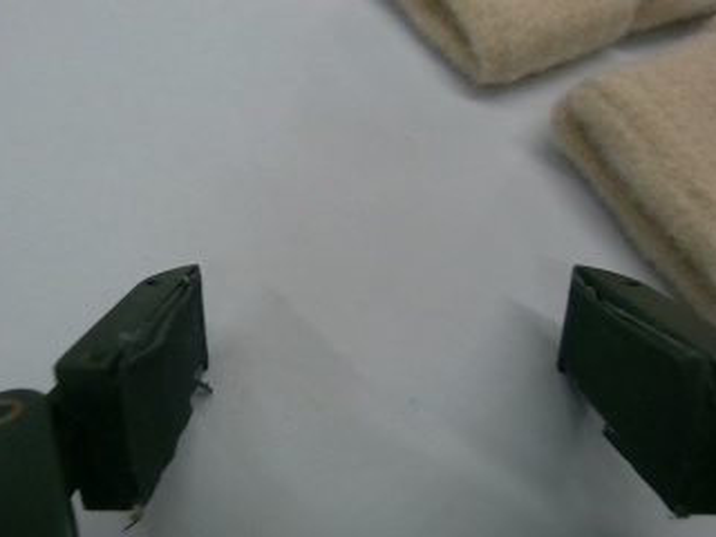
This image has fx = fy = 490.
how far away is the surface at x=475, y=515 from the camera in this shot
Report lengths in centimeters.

Approximately 9.2 centimeters.

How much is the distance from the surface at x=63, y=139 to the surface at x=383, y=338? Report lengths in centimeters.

My estimate is 10.5 centimeters.

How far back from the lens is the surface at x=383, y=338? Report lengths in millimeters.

It's about 108 millimeters away.

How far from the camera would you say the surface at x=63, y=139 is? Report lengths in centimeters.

Around 13.3 centimeters.

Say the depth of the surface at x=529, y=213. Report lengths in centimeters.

I'd estimate 12.5 centimeters.

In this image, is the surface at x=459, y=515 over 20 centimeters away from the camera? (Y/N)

N

